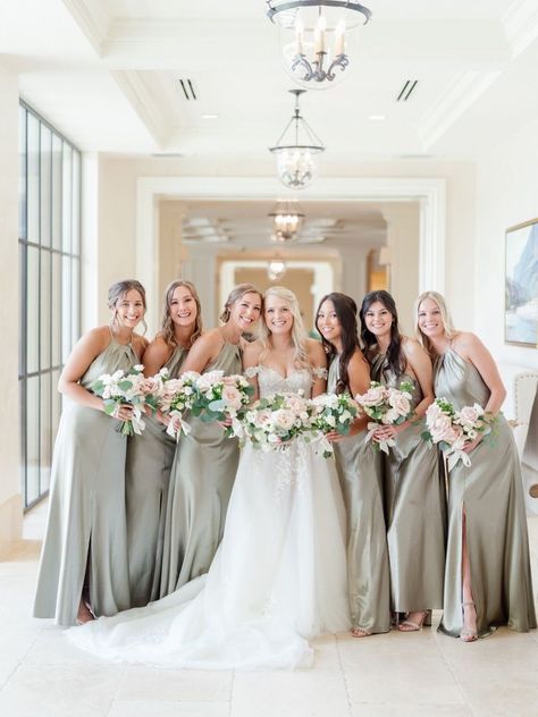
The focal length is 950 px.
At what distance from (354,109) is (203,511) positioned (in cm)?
523

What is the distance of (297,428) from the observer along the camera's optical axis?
434 centimetres

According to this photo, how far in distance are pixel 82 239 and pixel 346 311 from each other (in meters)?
5.53

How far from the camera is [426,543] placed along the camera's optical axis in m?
4.58

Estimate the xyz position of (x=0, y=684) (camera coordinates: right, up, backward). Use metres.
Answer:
(-1.09, -1.32, -3.83)

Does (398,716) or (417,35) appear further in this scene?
(417,35)

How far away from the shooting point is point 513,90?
701 cm

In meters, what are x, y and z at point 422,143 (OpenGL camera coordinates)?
(1.52, 2.13, -9.36)

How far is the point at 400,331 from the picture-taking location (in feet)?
16.1

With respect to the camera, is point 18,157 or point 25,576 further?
point 18,157

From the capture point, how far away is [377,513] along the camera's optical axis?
4586mm

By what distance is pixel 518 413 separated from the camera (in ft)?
24.0

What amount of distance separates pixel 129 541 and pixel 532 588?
2.13 meters

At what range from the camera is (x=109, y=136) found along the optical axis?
28.7 ft

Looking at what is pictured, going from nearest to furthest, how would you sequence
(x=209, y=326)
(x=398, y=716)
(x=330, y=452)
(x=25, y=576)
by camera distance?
(x=398, y=716) → (x=330, y=452) → (x=25, y=576) → (x=209, y=326)

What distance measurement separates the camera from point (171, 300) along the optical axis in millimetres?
4852

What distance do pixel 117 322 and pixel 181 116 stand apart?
470 centimetres

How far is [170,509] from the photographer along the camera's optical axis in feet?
15.5

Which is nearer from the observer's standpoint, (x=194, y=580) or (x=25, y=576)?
(x=194, y=580)

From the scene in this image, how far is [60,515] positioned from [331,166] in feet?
21.2

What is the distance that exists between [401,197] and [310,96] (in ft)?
7.51

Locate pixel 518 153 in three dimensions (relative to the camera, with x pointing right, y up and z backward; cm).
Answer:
(226, 186, -859)

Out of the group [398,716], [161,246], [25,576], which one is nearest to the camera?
[398,716]
